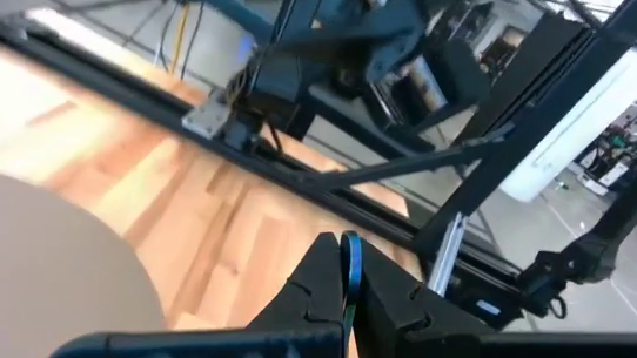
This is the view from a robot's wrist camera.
[request] Guess how far the spot at (155, 22) is from the lens. (Unit: mm) No need to be exact. Leave out the unit.
[reply] 3120
[request] Which would the camera see as farther away: the spot at (514, 202) or the spot at (416, 292)?
[reply] spot at (514, 202)
[request] The spot at (309, 19) — depth, in mm? No need to be exact. Leave out the unit.
[reply] 501
[request] Could you estimate how far the spot at (609, 214) is from the camera, in mm? No need to be exact. Leave out the unit.
[reply] 614
[request] From this vantage point, how far off is the spot at (582, 205), in mm? No need to be exact. Leave out the unit.
[reply] 4920
